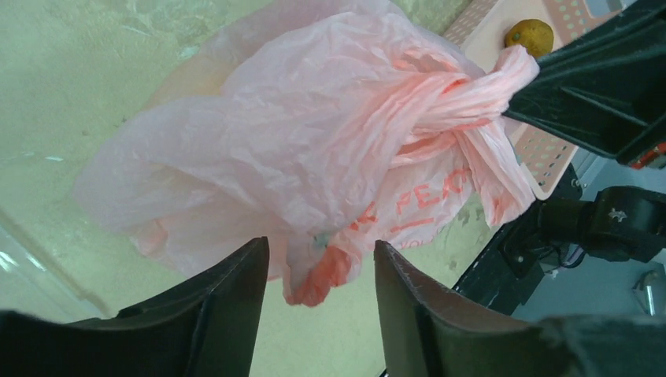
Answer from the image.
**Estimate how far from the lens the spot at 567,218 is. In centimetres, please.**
45.4 centimetres

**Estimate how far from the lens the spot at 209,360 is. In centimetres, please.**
8.2 centimetres

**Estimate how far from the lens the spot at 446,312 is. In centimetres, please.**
7.6 centimetres

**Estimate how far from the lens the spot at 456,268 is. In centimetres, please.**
44.0 centimetres

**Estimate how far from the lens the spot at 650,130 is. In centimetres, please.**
17.4 centimetres

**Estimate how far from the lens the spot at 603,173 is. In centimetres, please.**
58.1 centimetres

